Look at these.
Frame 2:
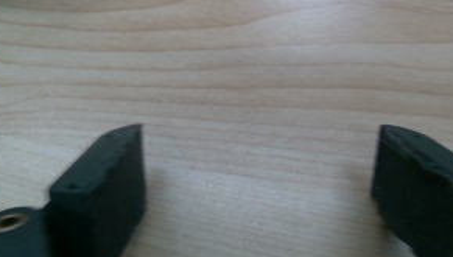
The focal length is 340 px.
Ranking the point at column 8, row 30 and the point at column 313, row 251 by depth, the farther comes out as the point at column 8, row 30.
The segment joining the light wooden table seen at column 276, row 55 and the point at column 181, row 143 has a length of 5.2cm.
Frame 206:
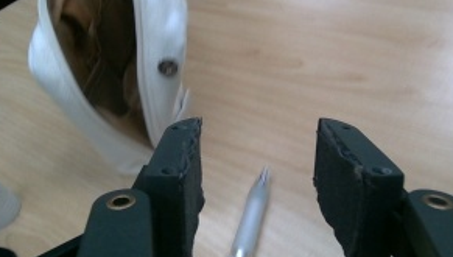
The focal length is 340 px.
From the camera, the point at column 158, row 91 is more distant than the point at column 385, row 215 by 10.6cm.
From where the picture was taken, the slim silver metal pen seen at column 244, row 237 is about 18.0cm away.
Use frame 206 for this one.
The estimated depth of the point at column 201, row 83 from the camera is 28.2cm.
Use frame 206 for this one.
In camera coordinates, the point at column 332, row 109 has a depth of 23.9cm.
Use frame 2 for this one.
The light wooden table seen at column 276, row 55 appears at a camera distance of 13.3cm.
